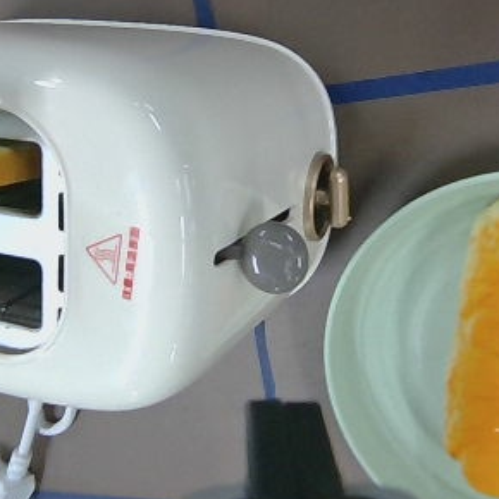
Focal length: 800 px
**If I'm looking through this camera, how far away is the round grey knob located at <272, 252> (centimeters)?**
26.2 cm from the camera.

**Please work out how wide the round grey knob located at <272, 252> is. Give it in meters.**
Just about 0.024 m.

